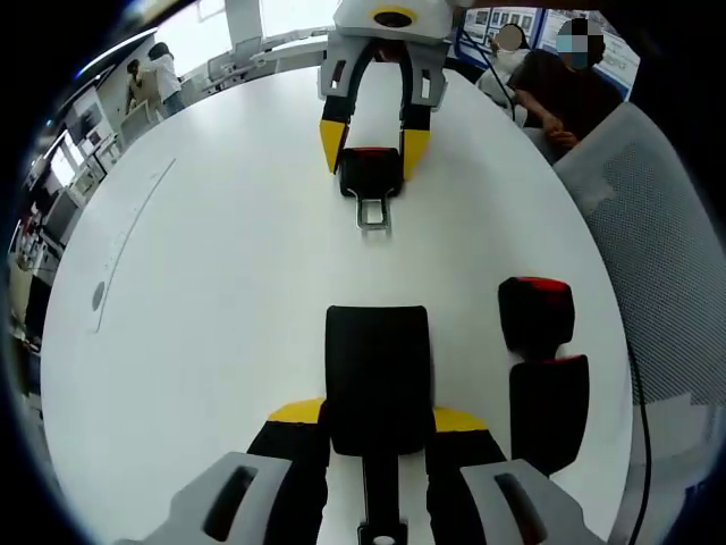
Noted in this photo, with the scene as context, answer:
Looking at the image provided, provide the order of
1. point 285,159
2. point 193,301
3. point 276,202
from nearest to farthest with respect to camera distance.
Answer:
1. point 193,301
2. point 276,202
3. point 285,159

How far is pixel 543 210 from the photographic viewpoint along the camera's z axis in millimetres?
192

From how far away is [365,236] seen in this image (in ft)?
0.56

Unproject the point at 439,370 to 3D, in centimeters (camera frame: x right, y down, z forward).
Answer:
(4.0, 4.8, 13.3)

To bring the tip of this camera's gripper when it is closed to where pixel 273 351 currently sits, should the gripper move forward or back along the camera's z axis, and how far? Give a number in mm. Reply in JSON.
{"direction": "forward", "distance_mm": 21}

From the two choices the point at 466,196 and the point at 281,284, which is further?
the point at 466,196

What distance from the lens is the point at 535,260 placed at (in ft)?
0.55

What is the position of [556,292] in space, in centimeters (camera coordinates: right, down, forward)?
(11.7, 0.2, 12.1)

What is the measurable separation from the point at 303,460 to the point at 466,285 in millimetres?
141

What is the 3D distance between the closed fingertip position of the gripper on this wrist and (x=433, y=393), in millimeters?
34

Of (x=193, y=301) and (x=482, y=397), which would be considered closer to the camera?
(x=482, y=397)

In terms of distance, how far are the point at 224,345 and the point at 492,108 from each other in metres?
0.50

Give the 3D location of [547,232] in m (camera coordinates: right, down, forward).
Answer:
(0.165, -0.054, 0.180)

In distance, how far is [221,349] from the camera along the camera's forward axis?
0.14 m

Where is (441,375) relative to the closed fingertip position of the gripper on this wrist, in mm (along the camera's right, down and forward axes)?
(37, -8, 17)

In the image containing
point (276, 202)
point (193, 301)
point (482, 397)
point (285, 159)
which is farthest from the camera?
point (285, 159)

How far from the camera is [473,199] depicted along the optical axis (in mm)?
190

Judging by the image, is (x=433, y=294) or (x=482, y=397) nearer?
(x=482, y=397)

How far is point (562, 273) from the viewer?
163 mm

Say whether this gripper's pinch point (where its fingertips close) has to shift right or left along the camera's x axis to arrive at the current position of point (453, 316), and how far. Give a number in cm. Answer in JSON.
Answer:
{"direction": "right", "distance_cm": 4.8}

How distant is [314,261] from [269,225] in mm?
55

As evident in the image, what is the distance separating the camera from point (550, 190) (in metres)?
0.21

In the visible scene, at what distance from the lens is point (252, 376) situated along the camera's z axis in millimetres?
129

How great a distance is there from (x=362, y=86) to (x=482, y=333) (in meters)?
0.43

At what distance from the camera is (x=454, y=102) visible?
0.951 feet

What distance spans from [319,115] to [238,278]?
0.25 metres

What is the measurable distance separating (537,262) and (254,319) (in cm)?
21.8
